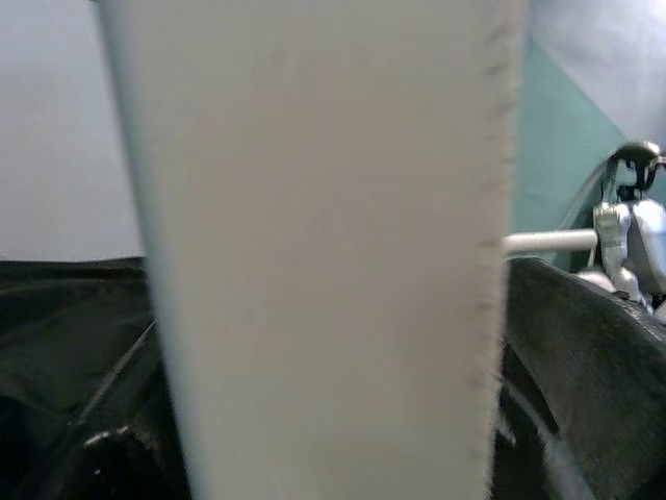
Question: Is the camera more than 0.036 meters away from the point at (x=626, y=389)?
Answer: yep

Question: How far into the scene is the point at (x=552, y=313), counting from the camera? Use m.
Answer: 0.078 meters

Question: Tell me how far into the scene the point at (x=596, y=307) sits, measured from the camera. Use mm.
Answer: 71 millimeters

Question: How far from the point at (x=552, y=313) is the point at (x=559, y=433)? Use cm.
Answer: 2.1 centimeters

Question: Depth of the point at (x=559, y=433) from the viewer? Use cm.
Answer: 7.2 centimeters

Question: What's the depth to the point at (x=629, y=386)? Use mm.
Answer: 62 millimeters

